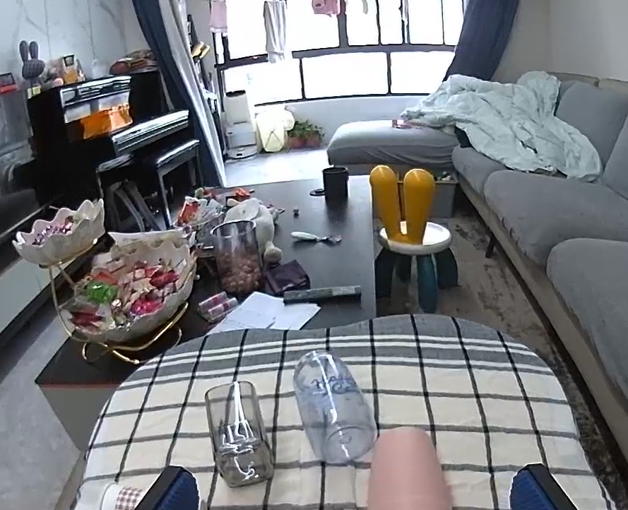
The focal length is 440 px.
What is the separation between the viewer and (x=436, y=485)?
0.999 feet

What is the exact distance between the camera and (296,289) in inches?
36.77

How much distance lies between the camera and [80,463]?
3.402 feet

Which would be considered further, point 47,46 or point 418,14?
point 418,14

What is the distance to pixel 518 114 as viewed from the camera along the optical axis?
7.149 feet

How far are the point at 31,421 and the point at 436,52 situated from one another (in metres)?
4.855

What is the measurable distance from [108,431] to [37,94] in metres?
2.376

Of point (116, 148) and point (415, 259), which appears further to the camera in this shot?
point (116, 148)

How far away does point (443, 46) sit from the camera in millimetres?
4313

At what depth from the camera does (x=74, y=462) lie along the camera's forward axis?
1.042 m

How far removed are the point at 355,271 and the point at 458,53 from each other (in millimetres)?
2774

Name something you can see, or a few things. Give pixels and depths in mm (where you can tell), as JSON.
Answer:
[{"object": "coffee table", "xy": [340, 261], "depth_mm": 1056}, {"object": "square glass", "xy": [238, 443]}, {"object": "jar", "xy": [234, 255], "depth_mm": 923}, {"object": "pink cup", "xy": [409, 494], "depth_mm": 292}, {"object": "clear cup", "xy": [334, 407]}]

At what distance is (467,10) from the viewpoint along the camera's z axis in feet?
9.239

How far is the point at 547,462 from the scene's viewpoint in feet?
1.196

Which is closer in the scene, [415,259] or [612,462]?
[612,462]

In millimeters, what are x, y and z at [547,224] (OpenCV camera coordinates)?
(695, -119, 1184)

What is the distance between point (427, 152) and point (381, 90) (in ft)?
8.415

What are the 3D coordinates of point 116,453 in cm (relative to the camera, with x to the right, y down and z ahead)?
(-24.4, 22.3, 44.6)
